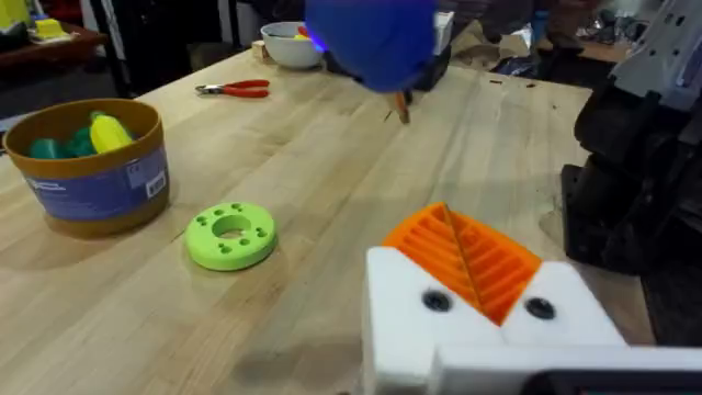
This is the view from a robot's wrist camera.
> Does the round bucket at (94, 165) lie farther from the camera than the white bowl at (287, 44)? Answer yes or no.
no
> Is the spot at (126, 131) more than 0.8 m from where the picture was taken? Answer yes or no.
no
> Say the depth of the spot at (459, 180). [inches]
~21 in
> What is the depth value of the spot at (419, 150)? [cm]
~59 cm
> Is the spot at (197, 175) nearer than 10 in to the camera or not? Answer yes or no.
no
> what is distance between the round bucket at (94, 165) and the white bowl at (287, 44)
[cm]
~53 cm
